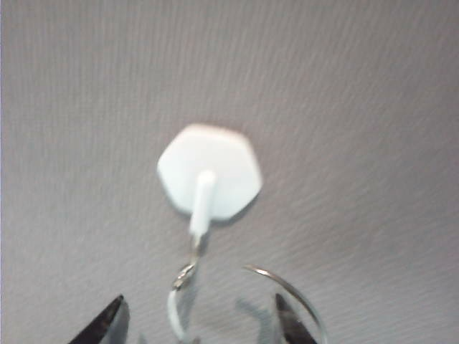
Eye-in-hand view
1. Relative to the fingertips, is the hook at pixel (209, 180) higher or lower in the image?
Higher.
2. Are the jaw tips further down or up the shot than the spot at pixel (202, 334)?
Up.
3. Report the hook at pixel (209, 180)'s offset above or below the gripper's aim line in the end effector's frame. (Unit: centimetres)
Up 3.0 cm.
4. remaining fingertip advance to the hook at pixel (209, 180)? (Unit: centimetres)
1.7 cm.
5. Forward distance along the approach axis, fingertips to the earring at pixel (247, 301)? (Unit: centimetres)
1.4 cm.
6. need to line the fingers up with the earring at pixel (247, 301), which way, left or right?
Right.
